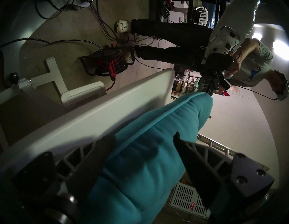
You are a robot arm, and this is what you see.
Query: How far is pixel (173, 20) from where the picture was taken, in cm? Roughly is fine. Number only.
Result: 227
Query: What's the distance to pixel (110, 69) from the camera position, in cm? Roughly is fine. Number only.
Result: 75
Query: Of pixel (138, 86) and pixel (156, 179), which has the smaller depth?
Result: pixel (156, 179)
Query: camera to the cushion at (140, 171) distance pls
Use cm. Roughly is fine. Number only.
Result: 11
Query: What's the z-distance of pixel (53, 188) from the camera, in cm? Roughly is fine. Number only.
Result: 5
